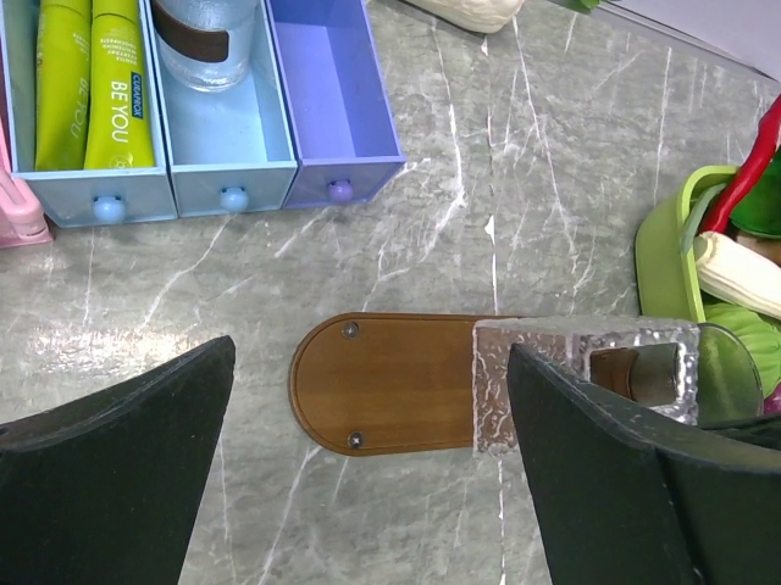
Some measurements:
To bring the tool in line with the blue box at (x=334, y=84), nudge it left.
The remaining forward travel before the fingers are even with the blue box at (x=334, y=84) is 316 mm.
